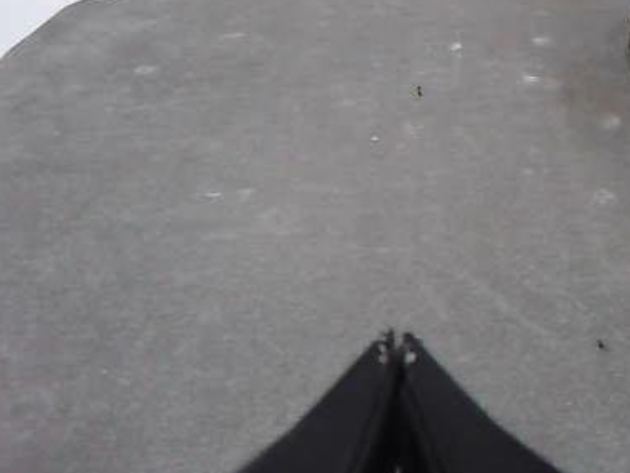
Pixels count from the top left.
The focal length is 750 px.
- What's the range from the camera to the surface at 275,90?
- 21.1 inches
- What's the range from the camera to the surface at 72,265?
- 15.2 inches
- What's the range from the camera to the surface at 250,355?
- 12.4 inches
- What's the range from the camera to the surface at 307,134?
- 18.6 inches
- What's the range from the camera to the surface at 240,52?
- 23.7 inches
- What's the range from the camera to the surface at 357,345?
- 12.3 inches
